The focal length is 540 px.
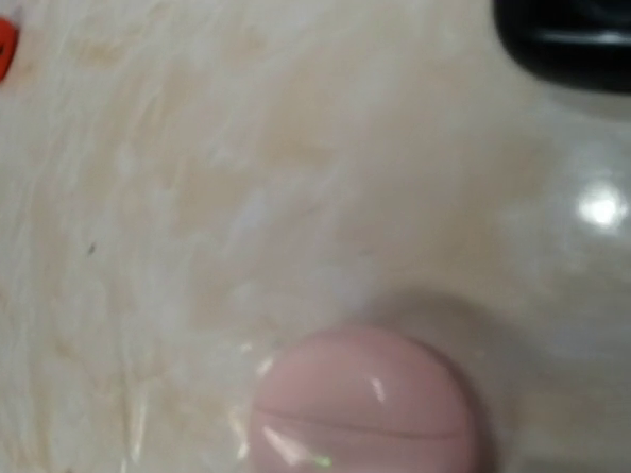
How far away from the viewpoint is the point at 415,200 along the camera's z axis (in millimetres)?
116

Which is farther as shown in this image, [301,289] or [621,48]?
[301,289]

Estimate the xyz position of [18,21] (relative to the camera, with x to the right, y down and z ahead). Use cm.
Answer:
(-20.2, -14.7, 32.7)

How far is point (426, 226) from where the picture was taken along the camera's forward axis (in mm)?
114

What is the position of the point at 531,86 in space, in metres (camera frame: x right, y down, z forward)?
(0.043, -0.030, 0.102)

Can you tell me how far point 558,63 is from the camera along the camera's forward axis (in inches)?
3.47

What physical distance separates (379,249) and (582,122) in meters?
0.050

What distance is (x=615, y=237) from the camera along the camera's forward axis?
0.089 metres

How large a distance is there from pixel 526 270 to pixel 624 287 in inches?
0.73

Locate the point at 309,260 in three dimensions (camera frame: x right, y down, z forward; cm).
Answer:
(-0.1, 0.6, 13.3)

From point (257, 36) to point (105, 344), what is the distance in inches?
4.80

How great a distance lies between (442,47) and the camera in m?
0.116

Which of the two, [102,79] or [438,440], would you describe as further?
[102,79]

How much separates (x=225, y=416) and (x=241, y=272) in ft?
0.132

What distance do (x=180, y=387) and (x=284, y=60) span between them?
10.2 centimetres

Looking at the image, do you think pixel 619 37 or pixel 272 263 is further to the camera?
pixel 272 263

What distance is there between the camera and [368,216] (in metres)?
0.123

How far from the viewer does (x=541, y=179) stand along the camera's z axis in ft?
0.324

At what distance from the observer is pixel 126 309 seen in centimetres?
18.4

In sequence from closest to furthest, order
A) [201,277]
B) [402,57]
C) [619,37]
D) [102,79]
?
[619,37], [402,57], [201,277], [102,79]

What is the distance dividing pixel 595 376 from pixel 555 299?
0.016 meters

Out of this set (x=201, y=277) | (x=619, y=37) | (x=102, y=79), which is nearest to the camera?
(x=619, y=37)

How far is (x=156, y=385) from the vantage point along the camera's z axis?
0.550ft
